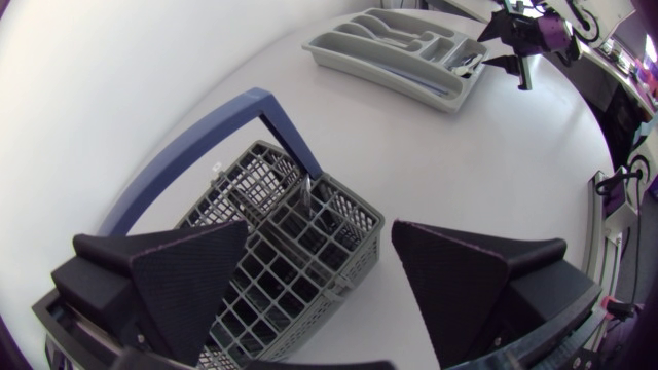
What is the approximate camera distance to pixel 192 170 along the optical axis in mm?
413

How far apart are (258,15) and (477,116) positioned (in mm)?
660

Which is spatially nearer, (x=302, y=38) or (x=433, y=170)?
(x=433, y=170)

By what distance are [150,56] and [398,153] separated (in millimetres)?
594

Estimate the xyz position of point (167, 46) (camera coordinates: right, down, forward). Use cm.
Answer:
(-38.3, -30.5, 43.7)

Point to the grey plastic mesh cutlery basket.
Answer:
[299,247]

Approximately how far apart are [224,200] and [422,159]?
259 millimetres

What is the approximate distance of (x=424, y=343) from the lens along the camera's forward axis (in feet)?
0.579

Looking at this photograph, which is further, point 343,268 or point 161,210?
point 161,210

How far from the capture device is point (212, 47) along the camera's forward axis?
1.774ft

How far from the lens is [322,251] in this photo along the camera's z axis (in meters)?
0.151

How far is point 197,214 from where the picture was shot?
0.648 feet

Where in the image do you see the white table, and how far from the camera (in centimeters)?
[432, 165], 29.7 centimeters

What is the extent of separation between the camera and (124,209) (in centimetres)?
8.1

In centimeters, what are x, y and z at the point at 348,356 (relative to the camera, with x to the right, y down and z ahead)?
(3.1, 20.3, 18.9)

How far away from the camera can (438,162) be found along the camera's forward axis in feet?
0.975

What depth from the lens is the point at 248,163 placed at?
8.75 inches

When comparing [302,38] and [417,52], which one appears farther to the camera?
[302,38]

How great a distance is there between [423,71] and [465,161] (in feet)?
0.658
